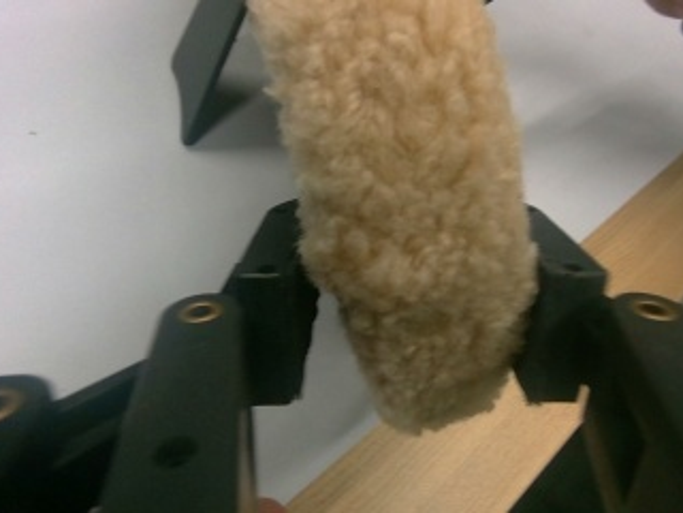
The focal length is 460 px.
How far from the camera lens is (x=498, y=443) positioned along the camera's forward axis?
0.554 feet

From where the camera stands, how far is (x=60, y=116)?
18.4 centimetres

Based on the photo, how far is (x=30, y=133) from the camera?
17.7cm

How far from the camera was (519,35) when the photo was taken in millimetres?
285

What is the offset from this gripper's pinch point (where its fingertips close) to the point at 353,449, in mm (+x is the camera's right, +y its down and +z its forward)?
(-7, 69, 48)

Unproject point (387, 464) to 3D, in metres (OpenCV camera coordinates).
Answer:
(0.016, 0.071, 0.157)

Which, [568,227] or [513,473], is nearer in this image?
[513,473]

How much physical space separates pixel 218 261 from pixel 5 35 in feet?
0.453

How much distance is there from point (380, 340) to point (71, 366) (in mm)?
103

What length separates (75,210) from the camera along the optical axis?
0.164m

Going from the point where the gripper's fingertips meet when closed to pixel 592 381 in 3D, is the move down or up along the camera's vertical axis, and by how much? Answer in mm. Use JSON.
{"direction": "down", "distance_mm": 26}

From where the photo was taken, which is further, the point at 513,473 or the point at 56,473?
the point at 513,473

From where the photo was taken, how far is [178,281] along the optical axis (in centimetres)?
15.8

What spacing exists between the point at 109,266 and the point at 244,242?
0.145 feet

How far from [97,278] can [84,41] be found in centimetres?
11.8

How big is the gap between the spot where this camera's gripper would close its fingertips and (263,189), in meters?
0.091

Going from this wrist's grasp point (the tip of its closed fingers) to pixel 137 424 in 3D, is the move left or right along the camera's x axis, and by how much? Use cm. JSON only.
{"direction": "left", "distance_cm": 3.6}

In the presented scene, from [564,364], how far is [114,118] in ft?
0.603

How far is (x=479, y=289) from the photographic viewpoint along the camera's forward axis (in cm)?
7.9

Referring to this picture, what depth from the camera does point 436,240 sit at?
0.075m

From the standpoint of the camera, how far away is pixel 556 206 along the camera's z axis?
21.3cm

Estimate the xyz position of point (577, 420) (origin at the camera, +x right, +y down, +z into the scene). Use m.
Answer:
(0.095, 0.066, 0.180)

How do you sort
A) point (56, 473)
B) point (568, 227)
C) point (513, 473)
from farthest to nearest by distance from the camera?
1. point (568, 227)
2. point (513, 473)
3. point (56, 473)

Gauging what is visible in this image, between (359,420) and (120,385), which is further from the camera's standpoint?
(359,420)

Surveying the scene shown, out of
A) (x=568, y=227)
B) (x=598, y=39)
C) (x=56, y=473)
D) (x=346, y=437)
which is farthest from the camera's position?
(x=598, y=39)

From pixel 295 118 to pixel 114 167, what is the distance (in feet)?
0.421

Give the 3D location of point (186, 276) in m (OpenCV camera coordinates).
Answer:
(-0.052, 0.007, 0.160)
